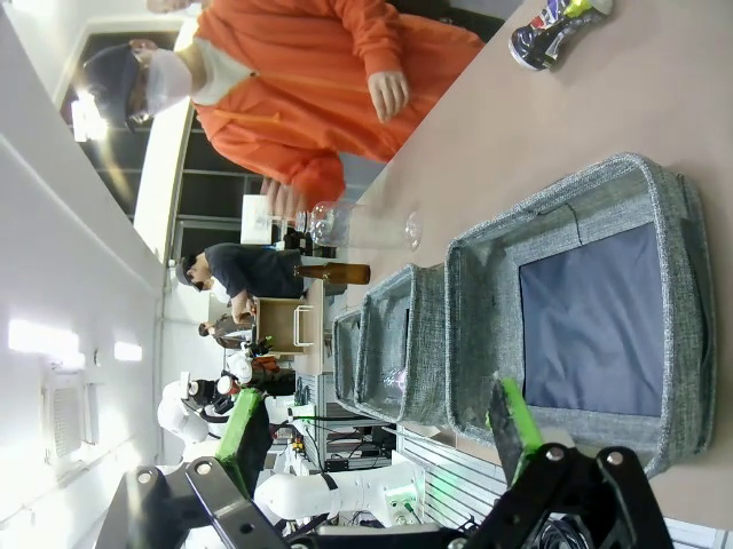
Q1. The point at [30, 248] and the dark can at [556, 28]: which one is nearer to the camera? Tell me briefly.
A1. The closer one is the dark can at [556, 28].

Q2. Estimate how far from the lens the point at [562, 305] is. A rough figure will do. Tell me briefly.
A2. Approximately 0.4 m.

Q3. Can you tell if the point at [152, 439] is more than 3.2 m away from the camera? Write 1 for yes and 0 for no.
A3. 1

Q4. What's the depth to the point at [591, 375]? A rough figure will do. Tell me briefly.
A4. It's roughly 0.3 m from the lens.

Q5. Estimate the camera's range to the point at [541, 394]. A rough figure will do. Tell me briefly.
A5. Looks like 0.4 m.

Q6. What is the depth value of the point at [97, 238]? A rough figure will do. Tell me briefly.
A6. Roughly 3.2 m from the viewpoint.

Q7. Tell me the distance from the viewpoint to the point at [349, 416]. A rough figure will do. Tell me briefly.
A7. Approximately 2.5 m.

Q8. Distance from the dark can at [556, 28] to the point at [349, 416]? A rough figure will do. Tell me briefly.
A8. Best guess: 2.4 m.

